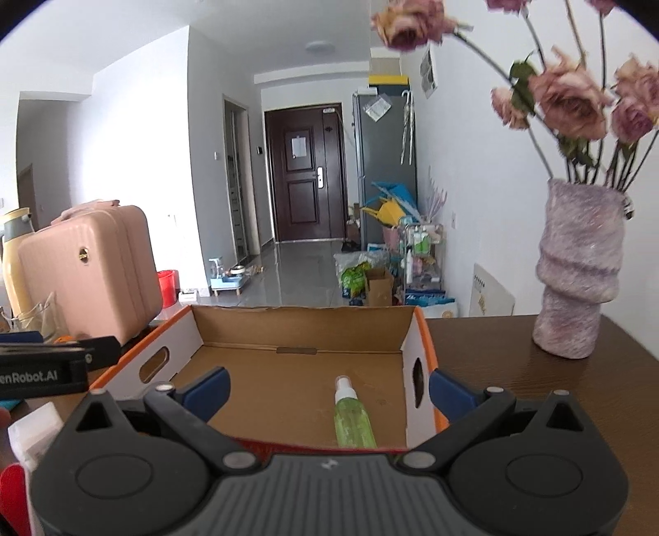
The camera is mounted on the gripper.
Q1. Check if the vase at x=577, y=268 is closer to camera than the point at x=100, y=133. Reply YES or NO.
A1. YES

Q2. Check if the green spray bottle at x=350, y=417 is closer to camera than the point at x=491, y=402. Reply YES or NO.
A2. NO

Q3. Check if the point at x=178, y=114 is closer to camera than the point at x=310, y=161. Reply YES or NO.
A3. YES

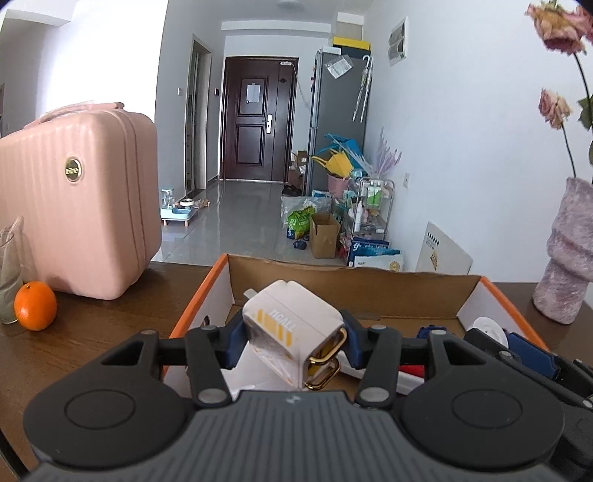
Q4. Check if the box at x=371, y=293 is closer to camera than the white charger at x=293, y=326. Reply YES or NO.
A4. NO

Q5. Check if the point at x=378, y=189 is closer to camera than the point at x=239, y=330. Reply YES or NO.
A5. NO

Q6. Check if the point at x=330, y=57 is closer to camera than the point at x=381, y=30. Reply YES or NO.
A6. NO

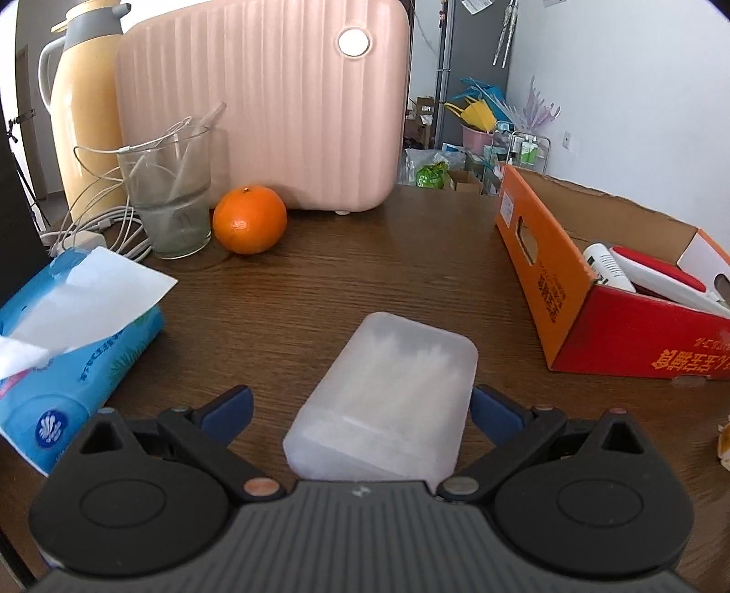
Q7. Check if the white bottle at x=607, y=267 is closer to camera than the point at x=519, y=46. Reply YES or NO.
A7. YES

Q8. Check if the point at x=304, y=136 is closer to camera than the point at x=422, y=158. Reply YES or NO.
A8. YES

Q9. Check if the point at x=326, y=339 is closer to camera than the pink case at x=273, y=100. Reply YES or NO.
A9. YES

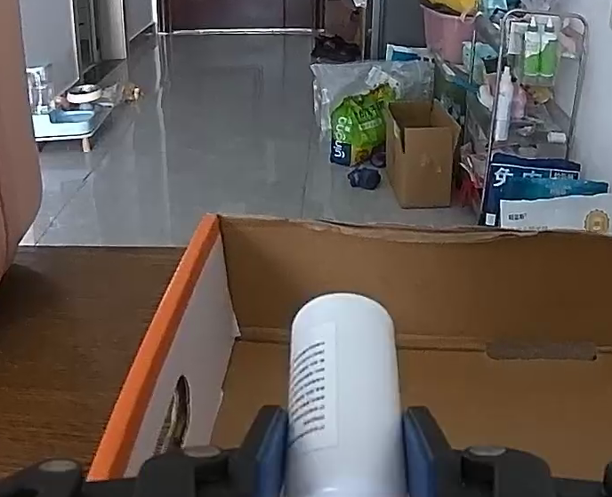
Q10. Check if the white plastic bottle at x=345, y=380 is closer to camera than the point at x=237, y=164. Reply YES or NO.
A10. YES

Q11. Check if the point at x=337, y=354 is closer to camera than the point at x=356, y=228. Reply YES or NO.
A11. YES

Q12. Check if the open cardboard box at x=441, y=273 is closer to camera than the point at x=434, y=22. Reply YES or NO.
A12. YES

